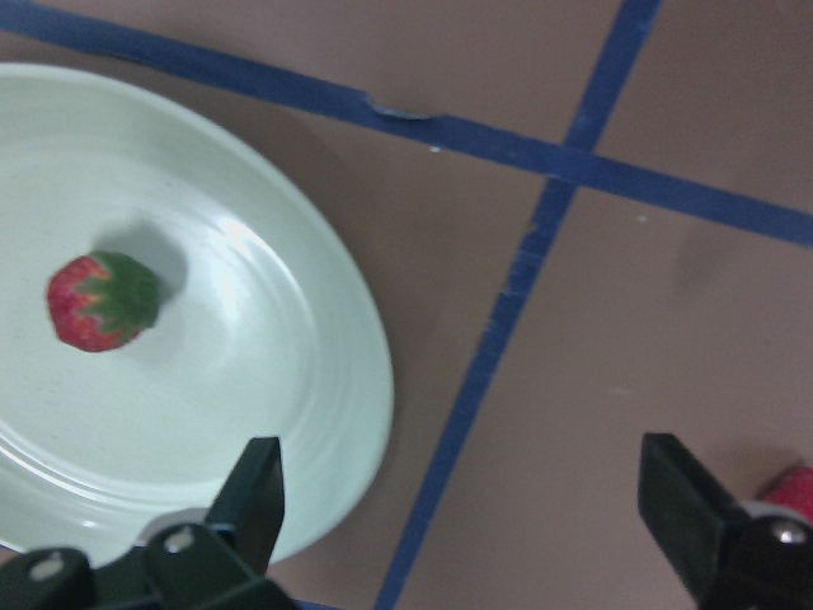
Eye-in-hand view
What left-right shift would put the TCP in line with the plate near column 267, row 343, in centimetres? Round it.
Around 6 cm to the left.
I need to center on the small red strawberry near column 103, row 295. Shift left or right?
Left for the small red strawberry near column 103, row 295.
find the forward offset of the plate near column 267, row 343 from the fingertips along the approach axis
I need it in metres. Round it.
0.05 m ahead.
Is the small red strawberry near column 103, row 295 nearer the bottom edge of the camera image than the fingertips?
No.
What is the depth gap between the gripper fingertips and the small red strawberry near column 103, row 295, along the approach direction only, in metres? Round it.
Around 0.02 m to go.
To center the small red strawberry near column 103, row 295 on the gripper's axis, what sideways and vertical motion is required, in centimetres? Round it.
Shift 11 cm to the left and 4 cm up.
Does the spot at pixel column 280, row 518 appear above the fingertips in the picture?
No.
